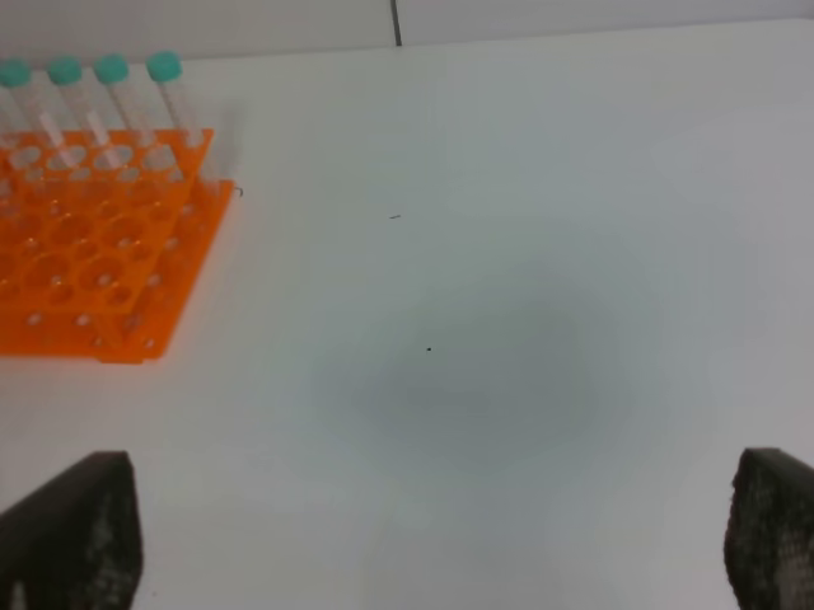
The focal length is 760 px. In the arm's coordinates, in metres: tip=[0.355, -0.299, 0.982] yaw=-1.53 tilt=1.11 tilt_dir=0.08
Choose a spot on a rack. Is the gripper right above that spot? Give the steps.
Rack: at (102, 254)
Where the gripper would land: below the image
Gap right in the image ≈ -0.207 m
Gap up in the image ≈ 0.284 m
Image right, in the arm's axes = (cos(yaw), sin(yaw)) = (cos(-1.53), sin(-1.53)) = (0.041, -0.999)
Image up, in the arm's axes = (-sin(yaw), cos(yaw)) = (0.999, 0.041)
Move = gap right × image right + gap up × image up = -0.207 × (0.041, -0.999) + 0.284 × (0.999, 0.041) = (0.275, 0.218) m
New position = tip + move = (0.355, -0.299) + (0.275, 0.218) = (0.630, -0.081) m
Length of the move = √(0.275² + 0.218²) = 0.351 m
Lined up (within 0.02 m)? 0.351 ≥ 0.02, so no
